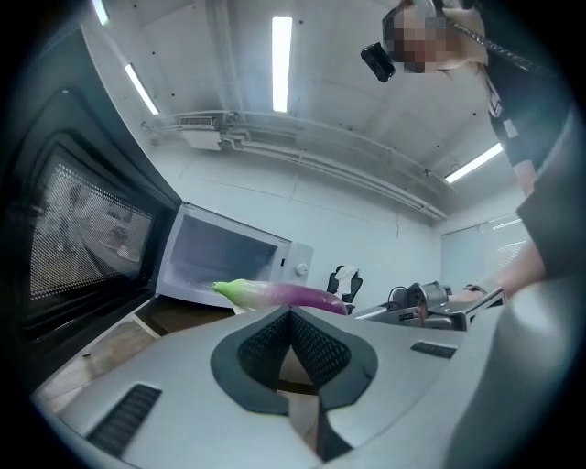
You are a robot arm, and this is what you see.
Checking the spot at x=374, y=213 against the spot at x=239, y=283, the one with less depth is the spot at x=239, y=283.
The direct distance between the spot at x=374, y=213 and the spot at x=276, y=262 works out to 289 cm.
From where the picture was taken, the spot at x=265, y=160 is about 270 cm away.
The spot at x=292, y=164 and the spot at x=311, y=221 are 131 cm apart.
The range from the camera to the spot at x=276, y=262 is 42 cm.
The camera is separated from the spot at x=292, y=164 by 273 cm.
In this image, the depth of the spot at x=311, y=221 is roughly 249 cm.
